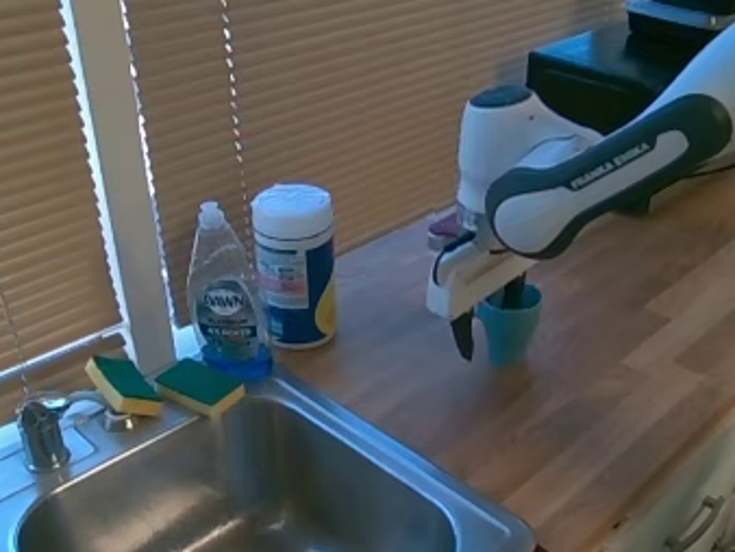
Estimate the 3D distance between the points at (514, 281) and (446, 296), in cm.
14.8
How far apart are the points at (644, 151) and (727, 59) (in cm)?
10.0
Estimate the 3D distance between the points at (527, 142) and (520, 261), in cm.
19.7
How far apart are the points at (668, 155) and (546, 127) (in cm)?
17.7
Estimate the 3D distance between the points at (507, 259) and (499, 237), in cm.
18.5
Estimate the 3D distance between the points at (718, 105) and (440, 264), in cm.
35.4
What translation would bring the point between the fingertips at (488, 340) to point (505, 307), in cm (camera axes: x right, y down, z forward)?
2.4, -4.3, 0.7
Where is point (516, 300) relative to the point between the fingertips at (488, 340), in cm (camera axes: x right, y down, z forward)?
3.5, -5.2, -1.1
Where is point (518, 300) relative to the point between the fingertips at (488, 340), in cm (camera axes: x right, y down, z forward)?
3.9, -5.2, -0.7
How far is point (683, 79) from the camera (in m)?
0.775
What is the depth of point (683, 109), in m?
0.755
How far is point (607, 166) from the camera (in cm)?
80.3
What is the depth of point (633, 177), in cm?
79.9
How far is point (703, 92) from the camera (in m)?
0.754
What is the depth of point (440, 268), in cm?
100.2
